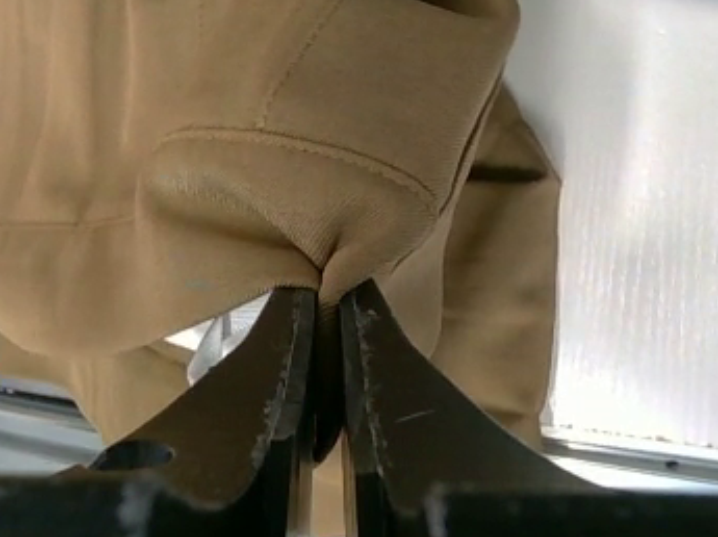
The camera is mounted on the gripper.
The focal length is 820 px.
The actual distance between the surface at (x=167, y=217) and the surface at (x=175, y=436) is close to 0.087 metres.
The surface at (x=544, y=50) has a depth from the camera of 0.286 metres.
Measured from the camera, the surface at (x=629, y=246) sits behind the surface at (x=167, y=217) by 0.116 metres.
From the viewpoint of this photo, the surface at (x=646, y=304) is 0.274 metres away.
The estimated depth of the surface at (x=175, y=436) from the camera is 0.080 metres.
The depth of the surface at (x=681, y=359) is 0.270 metres.
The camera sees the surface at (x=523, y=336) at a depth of 0.276 metres.
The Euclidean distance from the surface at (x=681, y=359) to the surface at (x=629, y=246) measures 0.043 metres.
